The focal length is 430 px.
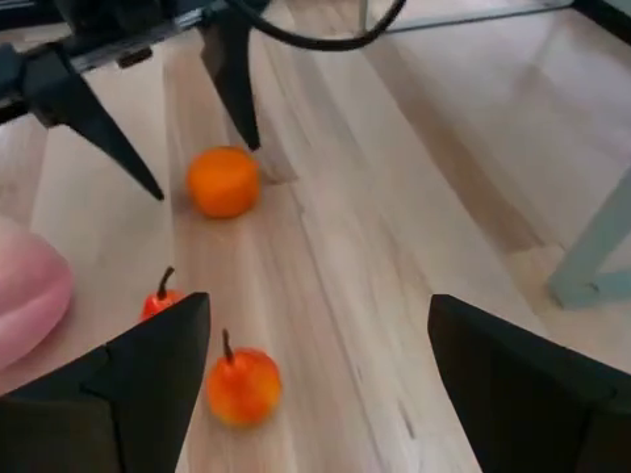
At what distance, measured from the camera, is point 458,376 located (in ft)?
0.308

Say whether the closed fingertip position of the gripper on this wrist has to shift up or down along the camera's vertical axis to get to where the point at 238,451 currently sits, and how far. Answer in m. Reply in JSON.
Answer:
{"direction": "down", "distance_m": 0.070}

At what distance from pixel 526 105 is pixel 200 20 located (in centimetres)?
24.8

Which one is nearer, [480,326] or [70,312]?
[480,326]

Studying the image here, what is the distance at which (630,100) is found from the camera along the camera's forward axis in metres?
0.343

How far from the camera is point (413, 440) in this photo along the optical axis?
0.181m

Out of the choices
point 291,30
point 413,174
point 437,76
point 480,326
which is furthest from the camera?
point 291,30

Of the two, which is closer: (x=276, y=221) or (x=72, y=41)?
(x=72, y=41)

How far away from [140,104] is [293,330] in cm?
23.3

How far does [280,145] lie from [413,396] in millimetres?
187

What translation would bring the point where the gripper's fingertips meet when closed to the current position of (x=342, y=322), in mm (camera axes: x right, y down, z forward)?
(11, 24, 105)

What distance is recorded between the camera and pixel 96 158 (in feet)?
0.952

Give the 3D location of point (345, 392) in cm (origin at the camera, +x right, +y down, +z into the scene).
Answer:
(1.3, 7.0, 19.2)

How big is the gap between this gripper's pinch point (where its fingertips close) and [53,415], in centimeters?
7.2

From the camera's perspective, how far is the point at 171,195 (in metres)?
0.269

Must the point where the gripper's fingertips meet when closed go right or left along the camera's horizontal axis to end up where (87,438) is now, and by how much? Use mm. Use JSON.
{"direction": "left", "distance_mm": 31}

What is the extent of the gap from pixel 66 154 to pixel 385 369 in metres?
0.259

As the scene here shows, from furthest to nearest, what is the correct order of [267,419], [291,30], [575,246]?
1. [291,30]
2. [575,246]
3. [267,419]

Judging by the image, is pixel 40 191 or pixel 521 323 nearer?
pixel 521 323

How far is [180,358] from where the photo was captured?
8.2 centimetres

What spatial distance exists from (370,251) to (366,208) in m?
0.034

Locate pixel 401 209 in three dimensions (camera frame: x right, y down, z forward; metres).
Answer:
(0.052, -0.016, 0.265)

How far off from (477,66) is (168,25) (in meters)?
0.264

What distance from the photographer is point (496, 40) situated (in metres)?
0.401

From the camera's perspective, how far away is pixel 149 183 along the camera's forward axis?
0.745ft

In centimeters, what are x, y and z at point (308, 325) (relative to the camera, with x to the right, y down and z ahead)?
(-0.4, 4.4, 21.3)

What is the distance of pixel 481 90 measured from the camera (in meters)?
0.350
